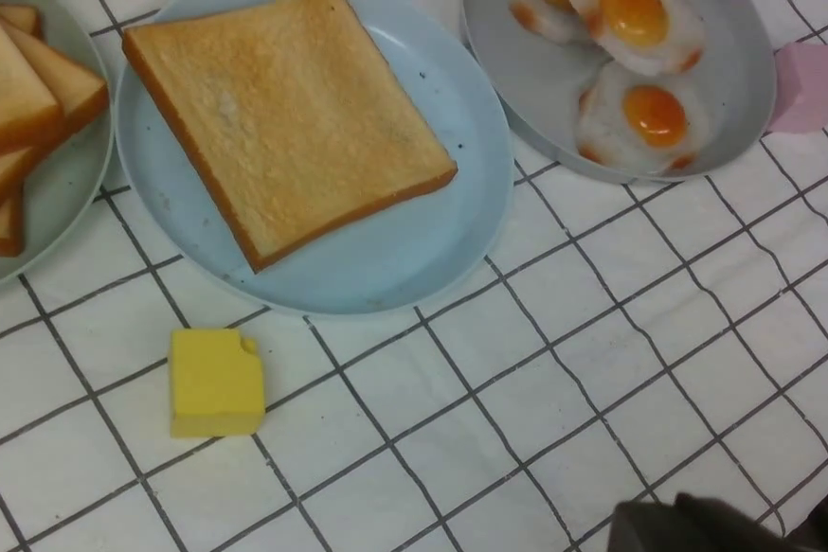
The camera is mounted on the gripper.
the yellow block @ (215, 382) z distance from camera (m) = 0.325
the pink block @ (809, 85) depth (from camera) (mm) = 463
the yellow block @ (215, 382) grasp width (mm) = 36
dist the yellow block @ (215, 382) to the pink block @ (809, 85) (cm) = 36.4
